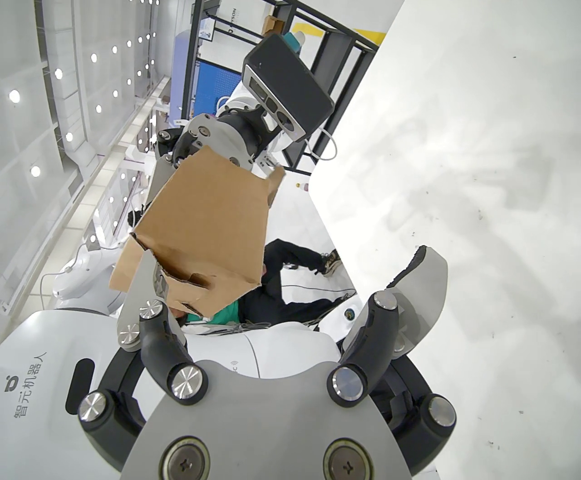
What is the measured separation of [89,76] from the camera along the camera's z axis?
3666 mm

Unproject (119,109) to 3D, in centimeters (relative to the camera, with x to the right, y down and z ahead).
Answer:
(-337.1, -281.0, 466.0)

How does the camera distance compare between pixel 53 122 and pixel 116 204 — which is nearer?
pixel 53 122

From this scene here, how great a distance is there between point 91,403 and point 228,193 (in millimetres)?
132

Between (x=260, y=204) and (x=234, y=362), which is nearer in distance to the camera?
(x=260, y=204)

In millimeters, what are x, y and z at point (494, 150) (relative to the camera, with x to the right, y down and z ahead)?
(278, -109, 242)

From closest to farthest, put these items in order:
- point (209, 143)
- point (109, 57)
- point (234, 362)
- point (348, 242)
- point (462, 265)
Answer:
1. point (209, 143)
2. point (462, 265)
3. point (234, 362)
4. point (348, 242)
5. point (109, 57)

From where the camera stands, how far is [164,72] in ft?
17.165

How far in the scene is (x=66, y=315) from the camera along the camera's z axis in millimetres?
344

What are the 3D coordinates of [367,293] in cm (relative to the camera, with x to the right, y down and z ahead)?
(18.2, 11.2, 41.8)

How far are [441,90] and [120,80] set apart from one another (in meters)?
6.293

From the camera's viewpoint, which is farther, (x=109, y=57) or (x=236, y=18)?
(x=109, y=57)

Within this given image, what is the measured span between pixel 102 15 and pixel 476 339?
6.172 m

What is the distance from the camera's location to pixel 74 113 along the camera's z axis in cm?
359.1

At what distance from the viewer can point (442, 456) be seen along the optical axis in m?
0.256

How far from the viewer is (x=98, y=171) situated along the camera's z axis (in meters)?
4.257

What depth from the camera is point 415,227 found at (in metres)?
0.341

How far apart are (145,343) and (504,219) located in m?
0.359

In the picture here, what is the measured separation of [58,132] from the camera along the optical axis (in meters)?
3.539

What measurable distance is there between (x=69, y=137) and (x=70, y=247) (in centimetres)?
188.3

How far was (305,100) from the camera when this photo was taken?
6.76 inches

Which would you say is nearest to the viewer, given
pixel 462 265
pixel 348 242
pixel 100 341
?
pixel 462 265

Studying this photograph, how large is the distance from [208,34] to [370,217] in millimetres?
4104
